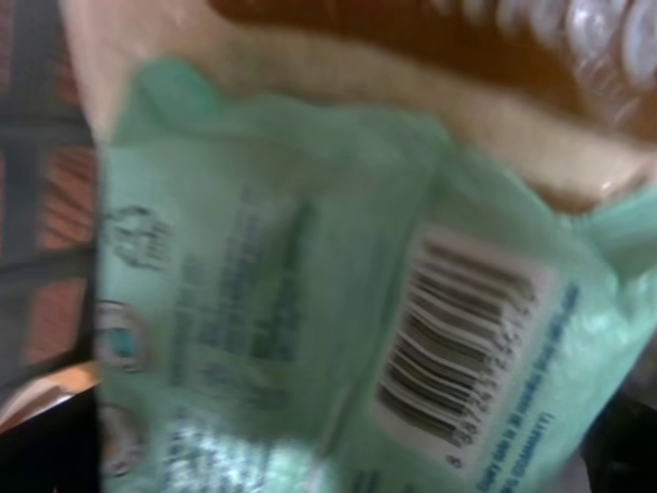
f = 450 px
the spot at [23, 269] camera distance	0.105m
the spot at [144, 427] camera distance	0.076m
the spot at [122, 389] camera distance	0.076m
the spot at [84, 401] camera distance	0.081m
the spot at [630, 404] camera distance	0.078m
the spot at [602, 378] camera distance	0.063m
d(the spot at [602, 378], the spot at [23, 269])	0.119m
